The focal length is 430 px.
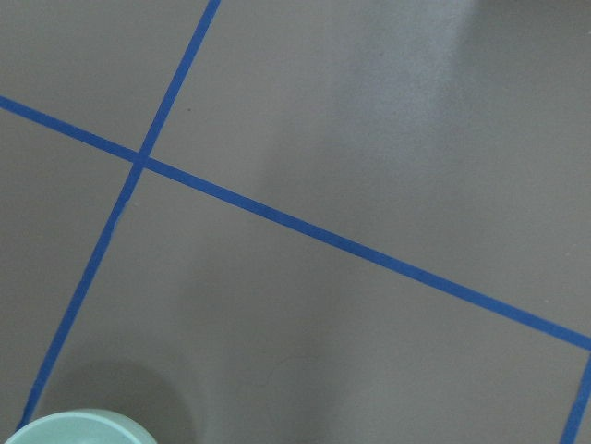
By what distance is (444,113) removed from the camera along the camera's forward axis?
35.9 centimetres

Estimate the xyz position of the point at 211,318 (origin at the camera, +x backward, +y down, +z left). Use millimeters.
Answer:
(-354, 81, 70)

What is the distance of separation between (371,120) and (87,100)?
0.251 metres

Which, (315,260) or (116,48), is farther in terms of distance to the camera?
(116,48)

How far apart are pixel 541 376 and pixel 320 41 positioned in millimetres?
329

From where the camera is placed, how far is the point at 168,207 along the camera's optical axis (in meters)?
0.365

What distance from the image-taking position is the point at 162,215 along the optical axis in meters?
0.364

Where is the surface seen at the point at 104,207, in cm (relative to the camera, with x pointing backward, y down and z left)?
(-36.8, -1.1, 16.5)

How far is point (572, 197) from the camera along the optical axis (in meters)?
0.346

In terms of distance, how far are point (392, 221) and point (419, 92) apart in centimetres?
11.2

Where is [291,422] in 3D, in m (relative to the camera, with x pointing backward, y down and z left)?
(-0.342, 0.162, 0.004)

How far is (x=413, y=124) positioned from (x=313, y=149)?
3.40 inches

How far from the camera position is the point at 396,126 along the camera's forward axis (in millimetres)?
360

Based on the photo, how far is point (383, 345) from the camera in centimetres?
34.4

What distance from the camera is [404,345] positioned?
0.343 meters

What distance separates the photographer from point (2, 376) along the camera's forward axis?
1.177 ft

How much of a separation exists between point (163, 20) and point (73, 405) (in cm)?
34.1

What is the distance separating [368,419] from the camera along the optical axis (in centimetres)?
33.9

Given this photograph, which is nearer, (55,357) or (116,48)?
(55,357)

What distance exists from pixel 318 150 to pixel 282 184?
42mm
